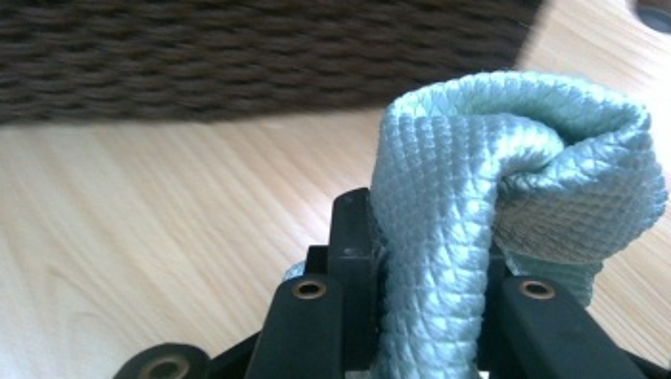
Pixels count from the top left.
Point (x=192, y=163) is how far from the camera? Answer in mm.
244 mm

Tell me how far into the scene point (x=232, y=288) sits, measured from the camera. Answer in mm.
209 mm

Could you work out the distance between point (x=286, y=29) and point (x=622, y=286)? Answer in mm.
211 mm

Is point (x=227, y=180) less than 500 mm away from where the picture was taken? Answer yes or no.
yes

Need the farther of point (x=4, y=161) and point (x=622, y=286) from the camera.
point (x=4, y=161)

